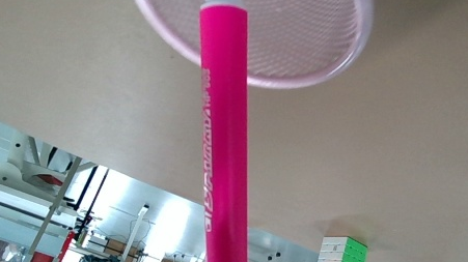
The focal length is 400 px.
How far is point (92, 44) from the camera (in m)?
0.372
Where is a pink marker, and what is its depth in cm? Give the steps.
Position in the image: (222, 11)
Edges: (204, 181), (246, 181)
Size in the image = 246 - 204 = 42 px
True size ≈ 1.3 cm
Depth = focal length × true size / size in the image = 400 × 1.3 / 42 = 12.4 cm
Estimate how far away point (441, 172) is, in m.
0.415
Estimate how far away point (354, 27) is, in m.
0.159
